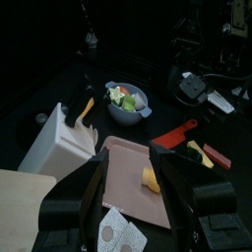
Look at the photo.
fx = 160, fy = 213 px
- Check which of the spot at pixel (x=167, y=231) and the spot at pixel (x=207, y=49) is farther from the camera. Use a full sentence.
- From the camera's viewpoint, the farther of the spot at pixel (x=167, y=231) and the spot at pixel (x=207, y=49) is the spot at pixel (x=207, y=49).
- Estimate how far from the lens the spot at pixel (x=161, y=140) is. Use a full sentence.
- The z-distance from the camera to the spot at pixel (x=161, y=140) is 0.501 m.
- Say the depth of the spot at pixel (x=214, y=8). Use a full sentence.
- As far as I can tell, the spot at pixel (x=214, y=8) is 0.686 m from the camera.
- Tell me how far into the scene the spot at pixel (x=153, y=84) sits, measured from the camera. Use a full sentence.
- In this image, the depth of the spot at pixel (x=153, y=84) is roughly 0.698 m.
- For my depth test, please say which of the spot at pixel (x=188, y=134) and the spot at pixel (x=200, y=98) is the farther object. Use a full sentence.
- Between the spot at pixel (x=188, y=134) and the spot at pixel (x=200, y=98), the object deeper in the scene is the spot at pixel (x=188, y=134).
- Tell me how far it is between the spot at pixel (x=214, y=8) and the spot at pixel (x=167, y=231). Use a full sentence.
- distance from the spot at pixel (x=214, y=8) to the spot at pixel (x=167, y=231) is roughly 0.741 m
